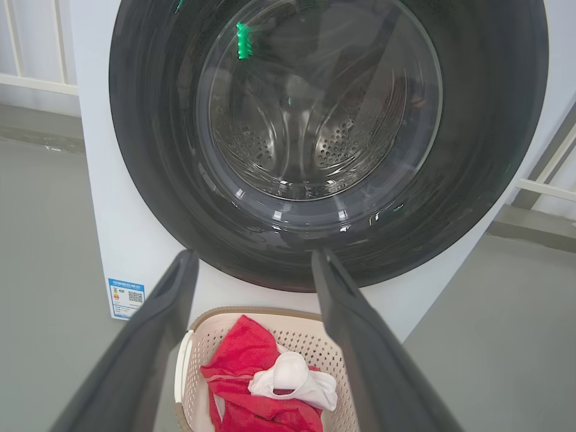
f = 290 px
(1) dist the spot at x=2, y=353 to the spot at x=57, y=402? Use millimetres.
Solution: Estimated: 137 mm.
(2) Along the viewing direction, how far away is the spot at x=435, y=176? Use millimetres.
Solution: It's 405 mm away.
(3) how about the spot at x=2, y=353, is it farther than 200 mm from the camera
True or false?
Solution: True
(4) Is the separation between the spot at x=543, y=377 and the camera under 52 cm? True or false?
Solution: False
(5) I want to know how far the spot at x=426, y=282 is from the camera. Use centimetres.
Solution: The depth is 48.4 cm.
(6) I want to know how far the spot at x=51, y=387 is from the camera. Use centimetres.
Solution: Around 39.8 cm.
